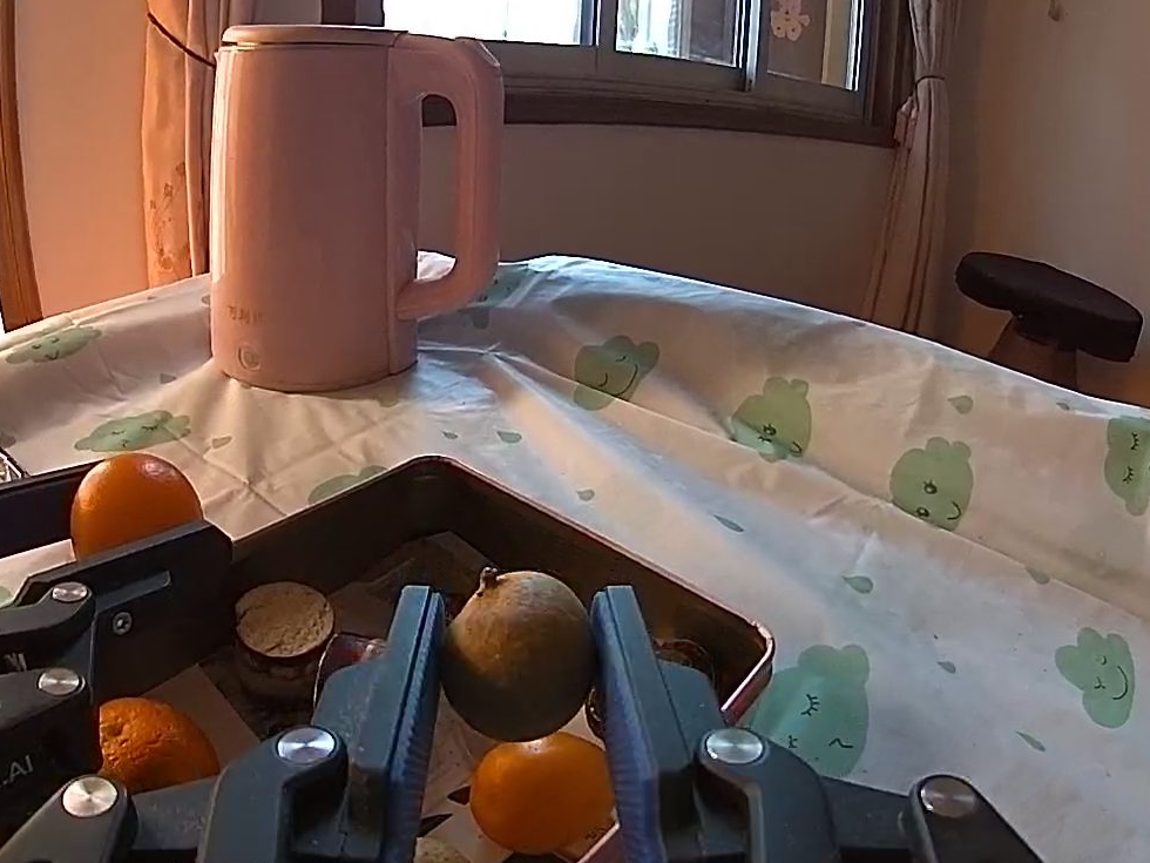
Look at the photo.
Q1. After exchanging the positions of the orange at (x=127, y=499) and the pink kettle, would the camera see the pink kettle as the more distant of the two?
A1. no

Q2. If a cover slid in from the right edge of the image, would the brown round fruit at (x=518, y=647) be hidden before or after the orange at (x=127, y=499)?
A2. before

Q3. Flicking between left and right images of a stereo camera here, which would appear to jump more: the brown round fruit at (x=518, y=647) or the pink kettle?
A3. the brown round fruit

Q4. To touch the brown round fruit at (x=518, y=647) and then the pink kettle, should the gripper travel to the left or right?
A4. left

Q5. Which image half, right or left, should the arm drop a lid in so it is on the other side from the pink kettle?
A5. right

